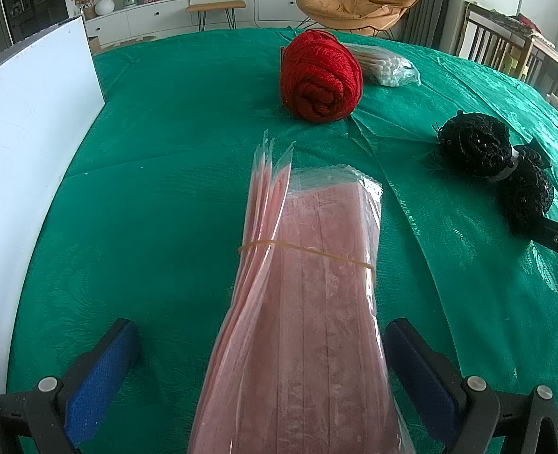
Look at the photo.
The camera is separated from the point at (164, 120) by 20.4cm.
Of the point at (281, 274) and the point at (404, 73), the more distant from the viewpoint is the point at (404, 73).
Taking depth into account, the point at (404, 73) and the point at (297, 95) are 14.4cm apart.
